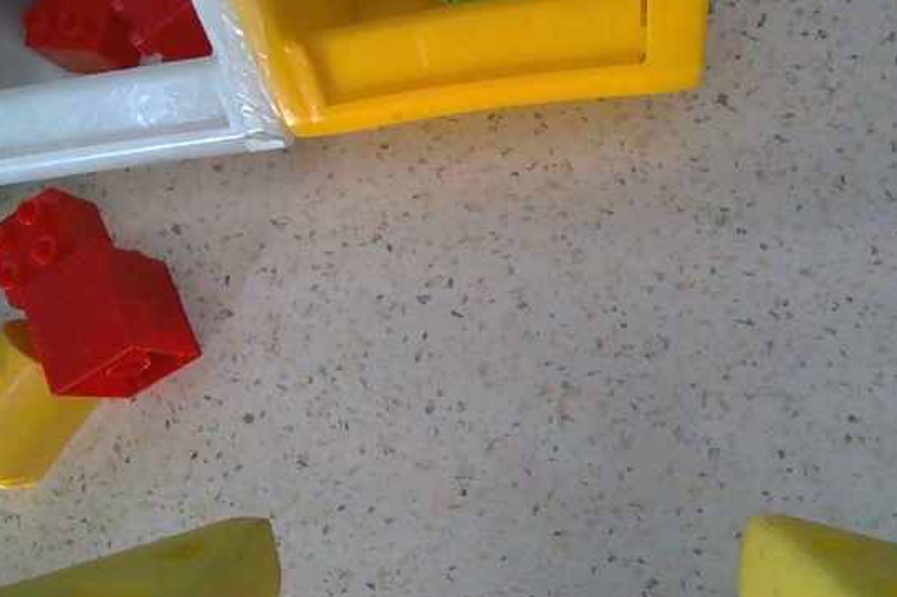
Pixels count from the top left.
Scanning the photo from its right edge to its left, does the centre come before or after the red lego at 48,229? before
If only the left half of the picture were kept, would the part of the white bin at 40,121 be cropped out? no
